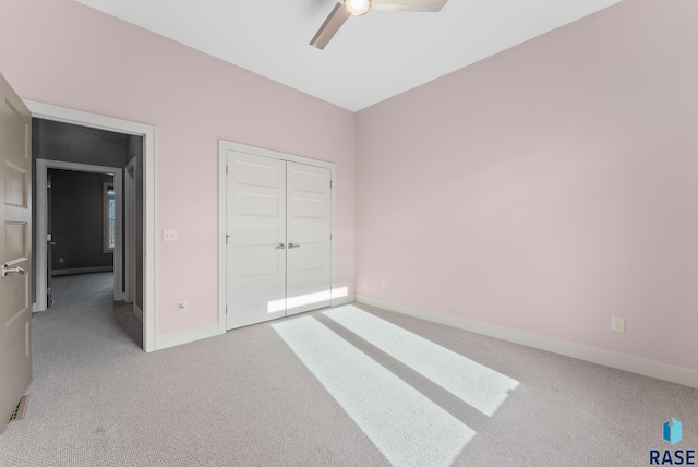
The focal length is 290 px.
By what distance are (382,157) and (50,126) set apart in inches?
191

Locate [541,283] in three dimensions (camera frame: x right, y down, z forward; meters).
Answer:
(1.90, 0.49, 2.84)

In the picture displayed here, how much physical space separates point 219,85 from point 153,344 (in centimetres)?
278

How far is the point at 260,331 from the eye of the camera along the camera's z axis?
3.32m

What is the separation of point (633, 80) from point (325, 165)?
327 cm

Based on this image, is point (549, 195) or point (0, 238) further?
point (549, 195)

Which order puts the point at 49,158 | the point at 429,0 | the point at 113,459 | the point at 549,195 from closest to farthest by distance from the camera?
the point at 113,459 < the point at 429,0 < the point at 549,195 < the point at 49,158

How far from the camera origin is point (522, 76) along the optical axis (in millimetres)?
2908

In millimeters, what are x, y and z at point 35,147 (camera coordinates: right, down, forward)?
(-4546, -1241, 4160)

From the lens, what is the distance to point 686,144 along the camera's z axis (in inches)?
84.4

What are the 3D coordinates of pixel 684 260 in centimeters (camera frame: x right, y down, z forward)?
(253, 20, 217)

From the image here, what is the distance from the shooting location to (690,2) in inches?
83.4

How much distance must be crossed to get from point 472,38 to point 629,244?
2346 mm

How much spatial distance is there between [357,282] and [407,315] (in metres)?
1.08

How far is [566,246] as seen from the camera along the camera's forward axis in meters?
2.68

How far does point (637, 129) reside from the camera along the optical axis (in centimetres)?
233

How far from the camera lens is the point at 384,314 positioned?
395 centimetres

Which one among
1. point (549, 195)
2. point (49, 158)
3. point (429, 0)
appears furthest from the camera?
point (49, 158)

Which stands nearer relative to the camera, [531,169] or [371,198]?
[531,169]

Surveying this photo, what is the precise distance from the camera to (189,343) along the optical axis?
2.96m

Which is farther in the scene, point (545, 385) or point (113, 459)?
point (545, 385)

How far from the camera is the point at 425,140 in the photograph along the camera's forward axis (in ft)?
12.2

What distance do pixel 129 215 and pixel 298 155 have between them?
2852 millimetres
